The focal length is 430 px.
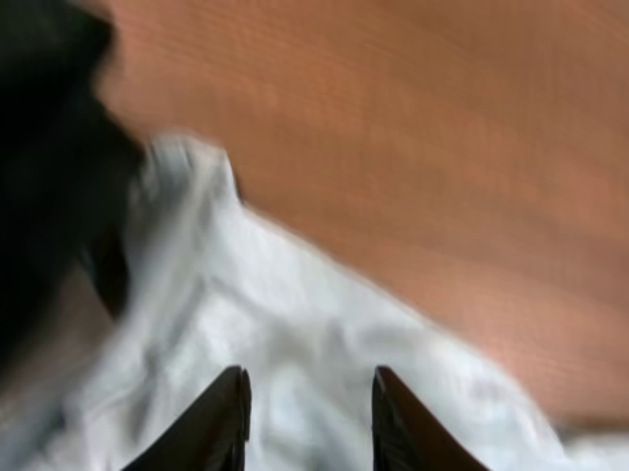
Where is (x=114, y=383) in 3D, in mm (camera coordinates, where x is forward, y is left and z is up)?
(185, 88, -65)

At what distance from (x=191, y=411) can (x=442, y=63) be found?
267mm

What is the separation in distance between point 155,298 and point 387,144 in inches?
6.06

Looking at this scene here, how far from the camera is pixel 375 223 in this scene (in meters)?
0.244

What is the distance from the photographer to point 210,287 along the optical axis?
207mm

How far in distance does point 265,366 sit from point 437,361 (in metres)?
0.104

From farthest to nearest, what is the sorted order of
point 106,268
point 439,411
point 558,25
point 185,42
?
1. point 558,25
2. point 439,411
3. point 185,42
4. point 106,268

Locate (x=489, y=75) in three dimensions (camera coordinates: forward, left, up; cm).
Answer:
(28.7, -11.9, 10.9)

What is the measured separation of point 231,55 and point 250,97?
2.4cm

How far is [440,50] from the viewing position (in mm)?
274

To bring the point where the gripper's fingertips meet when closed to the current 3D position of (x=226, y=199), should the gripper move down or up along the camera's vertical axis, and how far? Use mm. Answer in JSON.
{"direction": "up", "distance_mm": 52}

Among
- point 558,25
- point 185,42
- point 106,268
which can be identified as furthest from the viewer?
point 558,25

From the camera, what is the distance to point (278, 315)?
0.716 feet

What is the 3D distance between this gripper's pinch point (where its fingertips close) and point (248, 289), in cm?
12.3

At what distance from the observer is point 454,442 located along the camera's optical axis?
2.44 inches

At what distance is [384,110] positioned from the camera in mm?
254

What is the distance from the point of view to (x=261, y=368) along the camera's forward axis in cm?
21.2

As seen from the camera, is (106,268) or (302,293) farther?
(302,293)

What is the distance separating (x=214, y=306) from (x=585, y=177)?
281 millimetres

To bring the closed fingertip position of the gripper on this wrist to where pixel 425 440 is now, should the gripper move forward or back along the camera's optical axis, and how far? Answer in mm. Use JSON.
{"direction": "back", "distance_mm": 33}

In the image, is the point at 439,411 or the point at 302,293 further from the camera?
the point at 439,411

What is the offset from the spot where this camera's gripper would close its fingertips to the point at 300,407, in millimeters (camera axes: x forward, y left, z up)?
(122, 6, -54)

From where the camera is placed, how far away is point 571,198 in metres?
0.305

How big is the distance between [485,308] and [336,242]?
0.110m

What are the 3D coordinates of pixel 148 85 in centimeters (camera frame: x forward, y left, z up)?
(20.5, 8.0, 7.3)

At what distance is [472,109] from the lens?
0.279 m

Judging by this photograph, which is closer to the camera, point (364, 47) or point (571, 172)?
point (364, 47)
